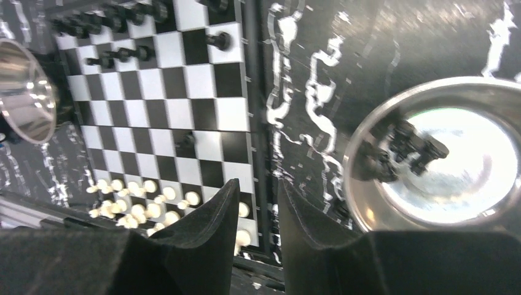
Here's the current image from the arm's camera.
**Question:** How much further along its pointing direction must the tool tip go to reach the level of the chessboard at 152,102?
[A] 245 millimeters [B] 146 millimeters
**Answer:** B

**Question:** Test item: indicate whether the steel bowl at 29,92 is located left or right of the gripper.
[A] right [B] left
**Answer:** B

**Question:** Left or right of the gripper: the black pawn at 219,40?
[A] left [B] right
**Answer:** A

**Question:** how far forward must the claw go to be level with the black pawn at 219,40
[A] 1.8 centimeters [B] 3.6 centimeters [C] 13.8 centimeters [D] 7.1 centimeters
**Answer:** C

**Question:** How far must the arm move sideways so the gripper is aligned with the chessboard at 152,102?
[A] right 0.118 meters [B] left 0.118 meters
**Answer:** B

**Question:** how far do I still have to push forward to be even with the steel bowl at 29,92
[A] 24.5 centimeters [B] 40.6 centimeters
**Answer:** A

